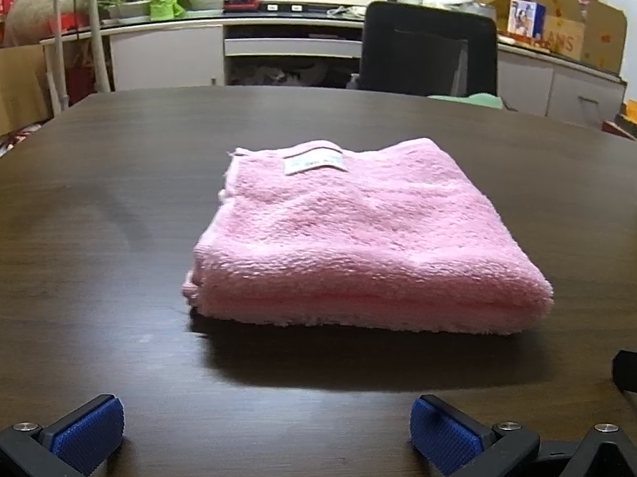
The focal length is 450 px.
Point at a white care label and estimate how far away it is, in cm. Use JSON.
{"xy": [323, 156], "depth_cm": 28.5}
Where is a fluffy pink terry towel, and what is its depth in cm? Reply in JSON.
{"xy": [353, 267], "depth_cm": 17.7}
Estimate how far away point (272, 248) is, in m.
0.19
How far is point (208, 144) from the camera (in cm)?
39.3
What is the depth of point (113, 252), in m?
0.25
